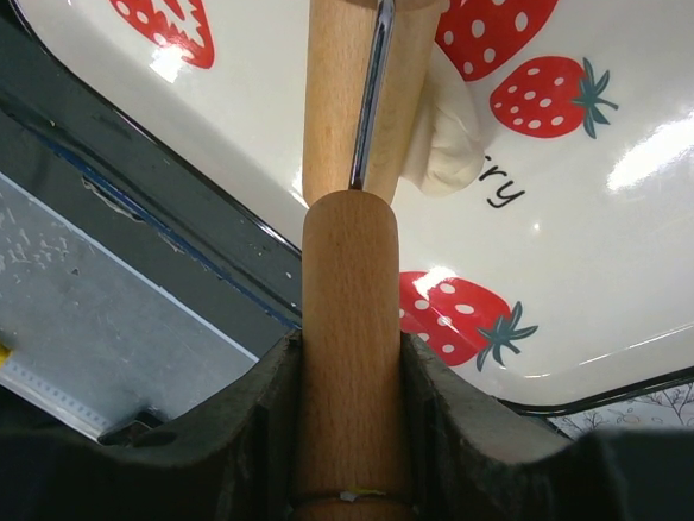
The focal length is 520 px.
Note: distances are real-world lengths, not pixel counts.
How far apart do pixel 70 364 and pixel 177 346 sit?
0.187 m

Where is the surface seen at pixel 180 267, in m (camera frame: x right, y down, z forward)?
(-0.111, 0.004, 0.343)

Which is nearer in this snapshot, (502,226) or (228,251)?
(502,226)

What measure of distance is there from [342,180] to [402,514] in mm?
120

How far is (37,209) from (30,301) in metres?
0.149

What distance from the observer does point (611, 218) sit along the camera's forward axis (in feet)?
0.701

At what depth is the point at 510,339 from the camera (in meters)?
0.284

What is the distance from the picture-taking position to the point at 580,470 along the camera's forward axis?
0.108 ft

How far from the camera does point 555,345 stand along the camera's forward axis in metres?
0.276

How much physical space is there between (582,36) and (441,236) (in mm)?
107

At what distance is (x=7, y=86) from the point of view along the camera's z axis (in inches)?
11.22

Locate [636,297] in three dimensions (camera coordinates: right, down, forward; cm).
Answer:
(13.5, 1.8, 23.7)

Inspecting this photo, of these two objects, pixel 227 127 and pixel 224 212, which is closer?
pixel 227 127

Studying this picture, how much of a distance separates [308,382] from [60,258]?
34.0cm

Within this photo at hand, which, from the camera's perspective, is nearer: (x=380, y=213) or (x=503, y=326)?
(x=380, y=213)

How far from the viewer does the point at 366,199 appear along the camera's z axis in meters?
0.154

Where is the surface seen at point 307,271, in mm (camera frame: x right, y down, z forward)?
(-11, 3, 145)

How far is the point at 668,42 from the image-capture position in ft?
0.540

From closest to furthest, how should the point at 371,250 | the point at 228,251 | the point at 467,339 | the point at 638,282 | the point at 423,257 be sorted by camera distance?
the point at 371,250 < the point at 638,282 < the point at 423,257 < the point at 467,339 < the point at 228,251

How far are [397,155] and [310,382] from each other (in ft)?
0.323

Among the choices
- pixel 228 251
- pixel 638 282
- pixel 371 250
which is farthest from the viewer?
pixel 228 251

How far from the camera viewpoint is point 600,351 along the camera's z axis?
0.268 metres

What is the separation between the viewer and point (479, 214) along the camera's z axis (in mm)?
235
